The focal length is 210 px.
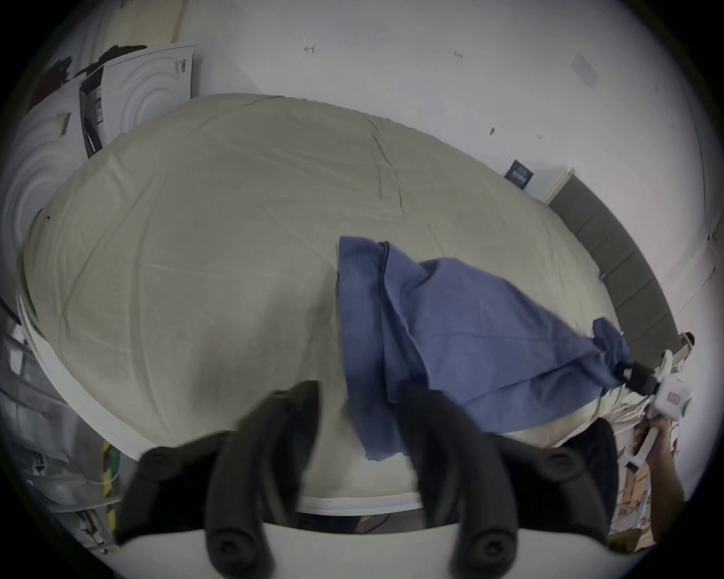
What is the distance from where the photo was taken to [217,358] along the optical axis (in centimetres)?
12.6

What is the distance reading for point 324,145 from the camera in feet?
1.136

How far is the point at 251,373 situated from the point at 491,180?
87.8 centimetres

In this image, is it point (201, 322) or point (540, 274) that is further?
point (540, 274)

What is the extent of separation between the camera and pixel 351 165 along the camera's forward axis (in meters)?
0.320

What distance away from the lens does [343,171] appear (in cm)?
30.0

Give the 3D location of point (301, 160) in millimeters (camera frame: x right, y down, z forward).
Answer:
(-96, -206, 291)

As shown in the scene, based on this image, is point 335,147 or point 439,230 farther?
point 335,147

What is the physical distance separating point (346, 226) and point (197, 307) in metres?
0.169

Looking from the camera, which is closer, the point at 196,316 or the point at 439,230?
the point at 196,316

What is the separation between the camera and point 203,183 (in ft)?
0.684

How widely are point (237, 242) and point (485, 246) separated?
1.134ft

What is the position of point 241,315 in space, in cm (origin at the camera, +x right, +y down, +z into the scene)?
(-9.3, 1.9, 14.8)

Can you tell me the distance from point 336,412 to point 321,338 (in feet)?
0.185

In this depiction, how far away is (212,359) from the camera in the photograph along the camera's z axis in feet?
0.407

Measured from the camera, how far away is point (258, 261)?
17.5 centimetres

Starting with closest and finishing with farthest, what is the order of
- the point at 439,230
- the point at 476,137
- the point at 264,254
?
the point at 264,254, the point at 439,230, the point at 476,137

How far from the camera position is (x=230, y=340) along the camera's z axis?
0.136 m

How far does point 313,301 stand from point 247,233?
0.326ft

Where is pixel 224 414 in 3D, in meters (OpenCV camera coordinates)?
(-0.093, 0.083, 0.109)

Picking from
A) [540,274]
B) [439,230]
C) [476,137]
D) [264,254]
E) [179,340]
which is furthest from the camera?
[476,137]

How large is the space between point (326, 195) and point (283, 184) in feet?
0.194

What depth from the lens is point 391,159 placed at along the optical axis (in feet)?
1.283
